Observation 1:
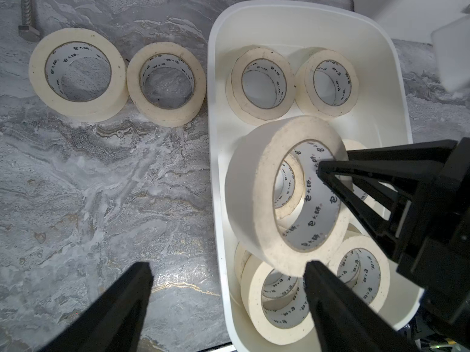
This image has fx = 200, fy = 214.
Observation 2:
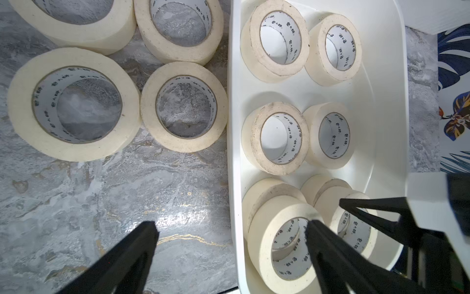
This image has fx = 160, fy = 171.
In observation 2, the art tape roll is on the left.
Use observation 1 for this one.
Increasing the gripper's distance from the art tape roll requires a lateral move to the right.
